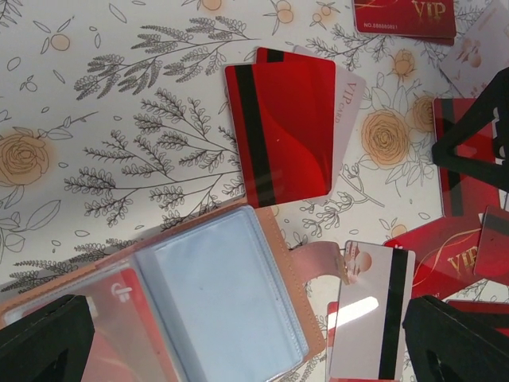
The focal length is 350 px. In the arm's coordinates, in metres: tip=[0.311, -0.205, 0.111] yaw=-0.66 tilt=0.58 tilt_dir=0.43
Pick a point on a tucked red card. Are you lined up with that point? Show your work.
Tucked red card: at (280, 91)
Where the gripper would land: (199, 267)
Offset right in the image ≈ 0.051 m
Offset up in the image ≈ 0.103 m
Image right, in the arm's axes = (cos(yaw), sin(yaw)) = (cos(-0.66), sin(-0.66)) = (0.790, -0.613)
Image up, in the arm's axes = (-sin(yaw), cos(yaw)) = (0.613, 0.790)
Move = offset right × image right + offset up × image up = 0.051 × (0.790, -0.613) + 0.103 × (0.613, 0.790) = (0.103, 0.050) m
Goal = tip + move = (0.311, -0.205) + (0.103, 0.050) = (0.414, -0.155) m
Length of the move = √(0.103² + 0.050²) = 0.114 m
Lined up (within 0.02 m)? 0.114 ≥ 0.02, so no
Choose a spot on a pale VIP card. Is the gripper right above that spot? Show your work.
Pale VIP card: at (493, 47)
Where the gripper would land: (199, 267)
Offset right in the image ≈ 0.230 m
Offset up in the image ≈ 0.154 m
Image right, in the arm's axes = (cos(yaw), sin(yaw)) = (cos(-0.66), sin(-0.66)) = (0.790, -0.613)
Image up, in the arm's axes = (-sin(yaw), cos(yaw)) = (0.613, 0.790)
Move = offset right × image right + offset up × image up = 0.230 × (0.790, -0.613) + 0.154 × (0.613, 0.790) = (0.276, -0.019) m
Goal = tip + move = (0.311, -0.205) + (0.276, -0.019) = (0.587, -0.224) m
Length of the move = √(0.276² + (-0.019)²) = 0.277 m
Lined up (within 0.02 m)? 0.277 ≥ 0.02, so no
